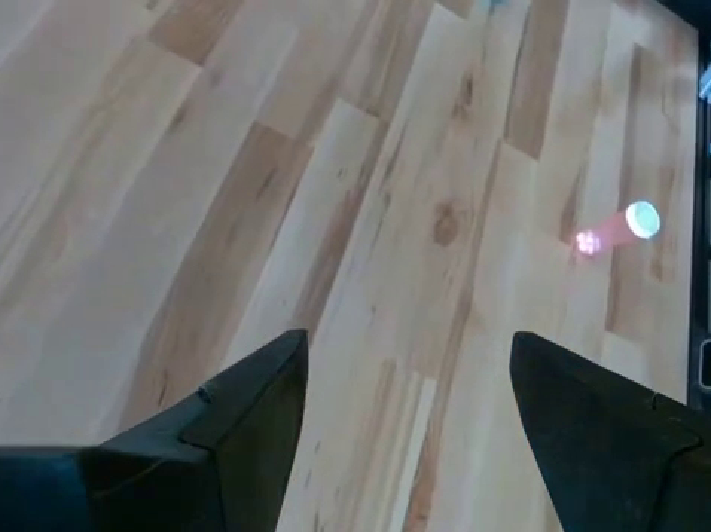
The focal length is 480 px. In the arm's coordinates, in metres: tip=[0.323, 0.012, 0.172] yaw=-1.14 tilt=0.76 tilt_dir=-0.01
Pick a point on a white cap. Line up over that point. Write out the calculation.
White cap: at (644, 222)
Where the gripper would land: (273, 404)
Offset right in the picture ≈ 0.247 m
Offset up in the picture ≈ 0.126 m
Picture right, in the arm's axes = (cos(yaw), sin(yaw)) = (cos(-1.14), sin(-1.14)) = (0.418, -0.909)
Picture up, in the arm's axes = (-sin(yaw), cos(yaw)) = (0.909, 0.418)
Move = offset right × picture right + offset up × picture up = 0.247 × (0.418, -0.909) + 0.126 × (0.909, 0.418) = (0.218, -0.172) m
Goal = tip + move = (0.323, 0.012) + (0.218, -0.172) = (0.541, -0.160) m
Length of the move = √(0.218² + (-0.172)²) = 0.278 m
Already lined up (within 0.02 m)? 0.278 ≥ 0.02, so no
